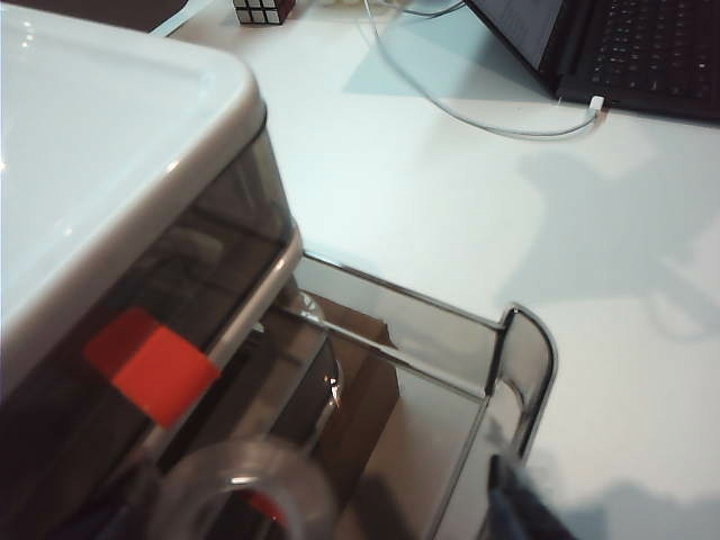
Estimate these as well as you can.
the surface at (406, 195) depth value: 44.1 cm
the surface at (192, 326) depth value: 12.9 cm
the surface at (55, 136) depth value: 11.8 cm
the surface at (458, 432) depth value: 31.2 cm
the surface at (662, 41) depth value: 51.9 cm
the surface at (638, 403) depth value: 31.2 cm
